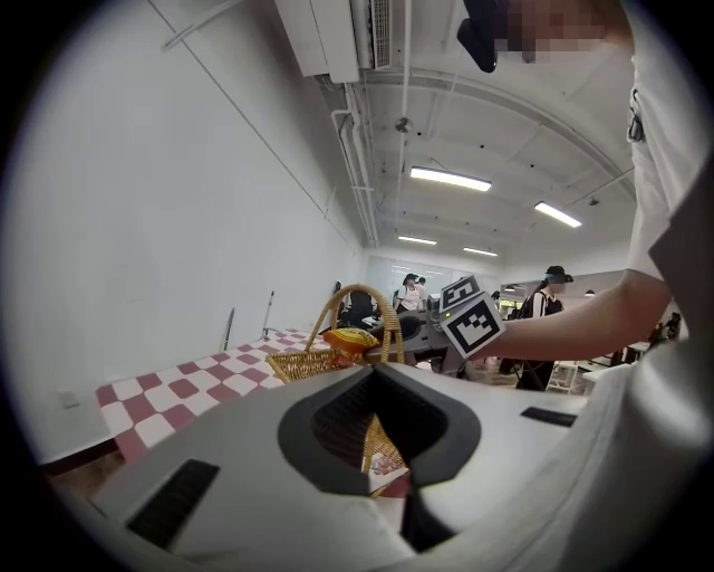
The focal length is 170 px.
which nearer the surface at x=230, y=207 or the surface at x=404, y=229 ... the surface at x=230, y=207
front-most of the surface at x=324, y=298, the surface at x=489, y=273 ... the surface at x=324, y=298
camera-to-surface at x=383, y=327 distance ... 0.28 m
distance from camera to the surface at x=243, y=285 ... 1.20 m
